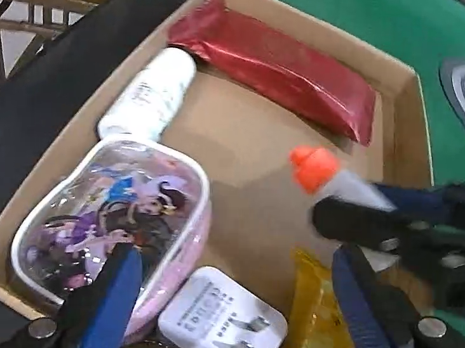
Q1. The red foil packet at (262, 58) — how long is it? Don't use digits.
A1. Seventeen centimetres

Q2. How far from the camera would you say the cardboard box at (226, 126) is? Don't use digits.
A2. Twenty-seven centimetres

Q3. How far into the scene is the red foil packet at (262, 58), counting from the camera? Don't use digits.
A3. Twenty-eight centimetres

